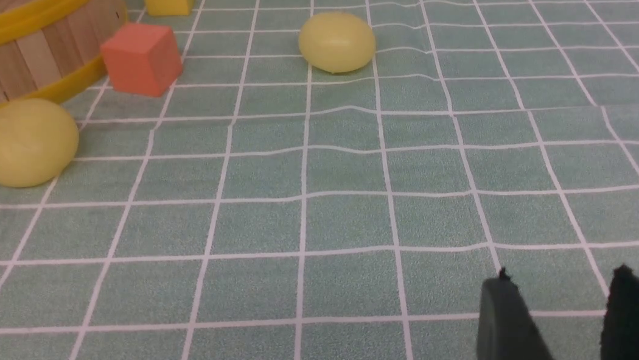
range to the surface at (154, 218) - 309 mm
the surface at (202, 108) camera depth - 384 mm
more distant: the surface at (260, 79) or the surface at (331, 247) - The surface at (260, 79)
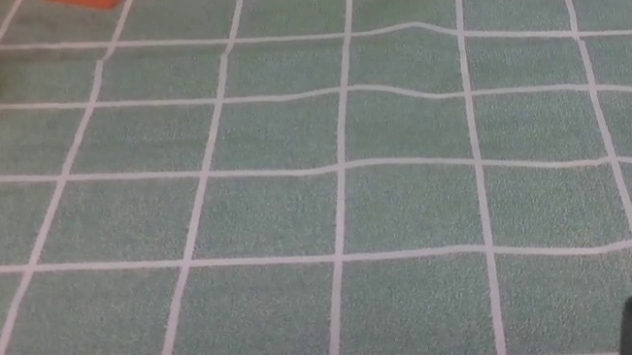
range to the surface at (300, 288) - 270 mm
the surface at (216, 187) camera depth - 307 mm
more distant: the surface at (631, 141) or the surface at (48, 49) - The surface at (48, 49)
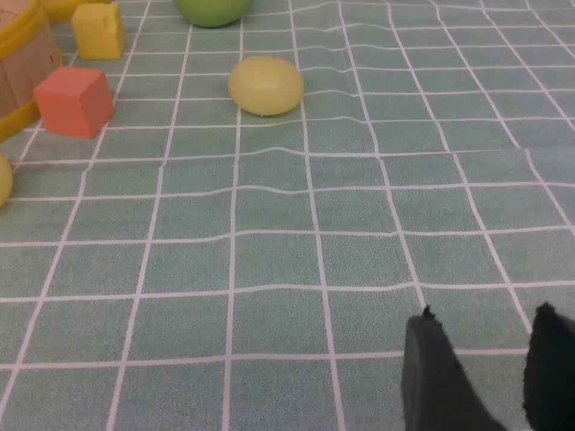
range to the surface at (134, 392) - 237 mm
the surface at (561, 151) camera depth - 372 mm
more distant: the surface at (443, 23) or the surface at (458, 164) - The surface at (443, 23)
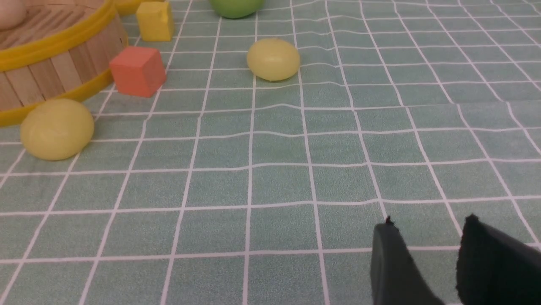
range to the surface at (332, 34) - 462 mm
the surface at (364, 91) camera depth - 371 mm
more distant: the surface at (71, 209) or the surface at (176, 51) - The surface at (176, 51)
